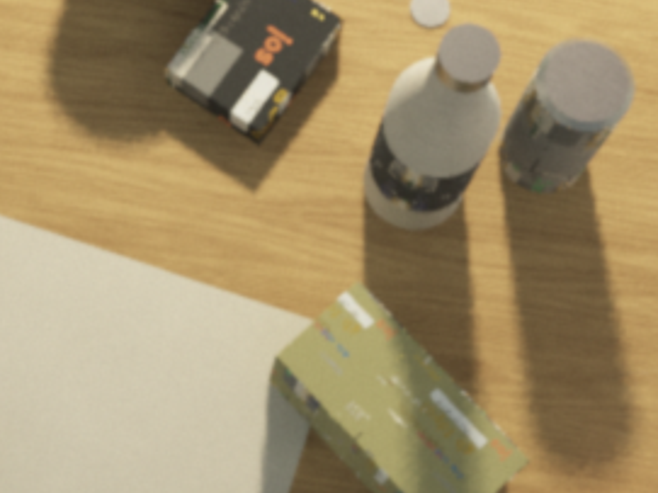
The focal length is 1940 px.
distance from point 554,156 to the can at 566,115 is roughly 2.2 in
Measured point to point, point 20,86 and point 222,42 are 4.9 in apart.
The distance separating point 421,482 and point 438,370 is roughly 2.4 in.
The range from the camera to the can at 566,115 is 40.7 in.
